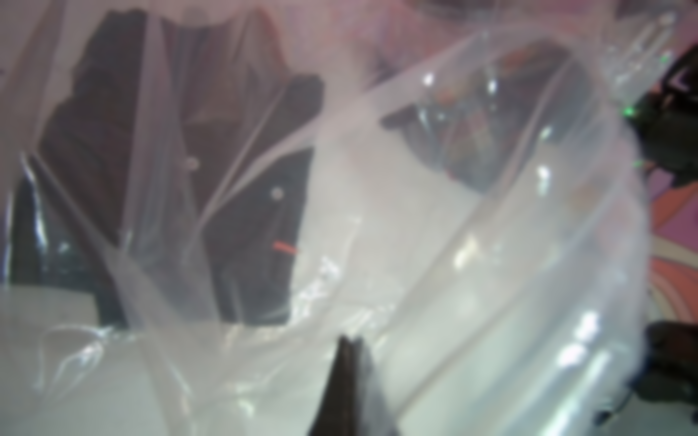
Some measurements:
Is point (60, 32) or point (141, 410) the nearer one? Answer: Closer: point (141, 410)
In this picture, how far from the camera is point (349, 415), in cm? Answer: Maybe 6.2 centimetres.
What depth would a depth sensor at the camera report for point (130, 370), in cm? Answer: Roughly 19.6 centimetres.
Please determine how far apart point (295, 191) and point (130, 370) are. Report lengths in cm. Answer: The distance is about 19.6 centimetres.
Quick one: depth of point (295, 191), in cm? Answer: It's roughly 26.4 centimetres from the lens.
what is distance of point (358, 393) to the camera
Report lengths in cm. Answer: Roughly 6.7 centimetres from the viewpoint.
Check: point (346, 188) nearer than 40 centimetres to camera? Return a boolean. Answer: True
